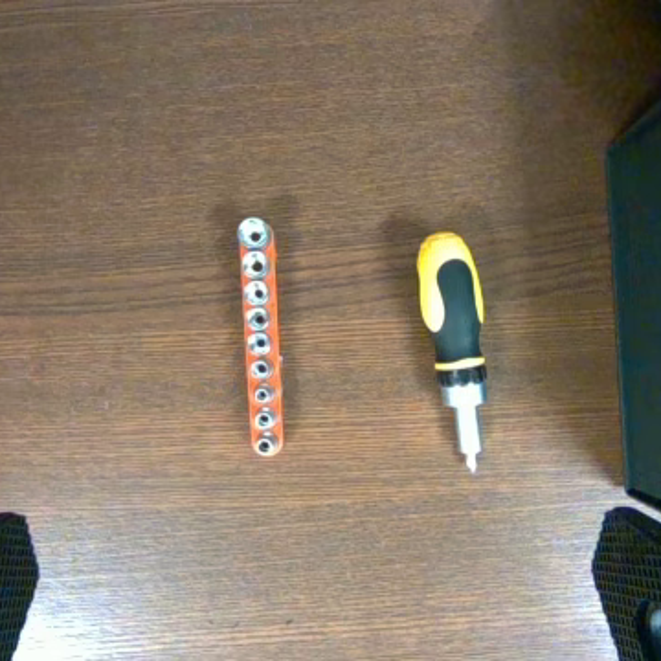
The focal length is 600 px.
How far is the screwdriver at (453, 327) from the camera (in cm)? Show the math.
Actual span ≈ 12.1 cm
Endpoints: (445, 231), (466, 465)
Span in the image = √((466 - 445)² + (465 - 231)²) = 235 px
Depth = focal length × actual span / span in the image = 600 × 12.1 / 235 = 30.9 cm
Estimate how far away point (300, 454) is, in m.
0.313
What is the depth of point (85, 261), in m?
0.324
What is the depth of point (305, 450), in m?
0.313
